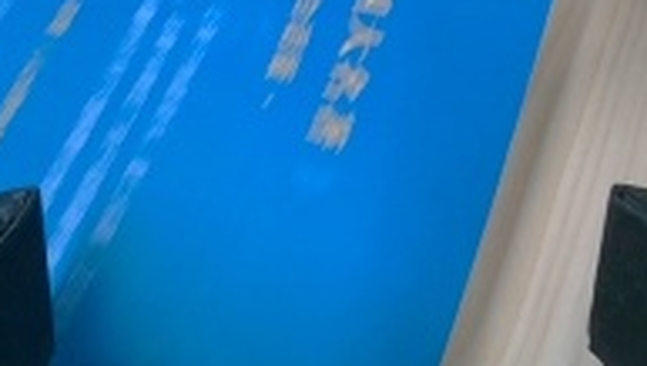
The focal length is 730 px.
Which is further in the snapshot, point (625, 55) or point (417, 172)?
point (625, 55)

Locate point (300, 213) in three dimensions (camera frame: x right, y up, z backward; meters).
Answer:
(-0.004, -0.005, -0.124)

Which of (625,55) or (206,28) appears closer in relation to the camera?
(206,28)

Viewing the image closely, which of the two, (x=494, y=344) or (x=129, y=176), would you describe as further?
(x=494, y=344)

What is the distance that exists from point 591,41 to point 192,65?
104 mm

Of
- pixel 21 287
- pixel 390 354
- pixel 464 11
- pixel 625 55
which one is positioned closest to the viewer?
pixel 21 287

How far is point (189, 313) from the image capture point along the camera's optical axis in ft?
0.385

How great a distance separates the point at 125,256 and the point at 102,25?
0.049 meters

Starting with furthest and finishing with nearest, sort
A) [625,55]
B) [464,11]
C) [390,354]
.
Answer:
1. [625,55]
2. [464,11]
3. [390,354]

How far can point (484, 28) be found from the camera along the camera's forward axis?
13.6 cm

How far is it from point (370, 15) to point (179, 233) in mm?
55

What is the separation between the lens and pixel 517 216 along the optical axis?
0.161 meters

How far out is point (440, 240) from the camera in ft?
0.400

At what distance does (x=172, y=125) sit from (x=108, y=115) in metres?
0.013

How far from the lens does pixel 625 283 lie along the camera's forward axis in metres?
0.090

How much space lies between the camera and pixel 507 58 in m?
0.134

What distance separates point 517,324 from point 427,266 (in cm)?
4.0

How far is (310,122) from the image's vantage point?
0.130 meters

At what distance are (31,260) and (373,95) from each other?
69 millimetres

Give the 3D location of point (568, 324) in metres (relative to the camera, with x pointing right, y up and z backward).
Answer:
(0.049, -0.028, -0.152)

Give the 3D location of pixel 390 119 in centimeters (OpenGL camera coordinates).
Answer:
(1.1, 1.1, -13.0)

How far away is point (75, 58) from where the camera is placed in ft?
0.451

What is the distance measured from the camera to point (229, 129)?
13.0cm
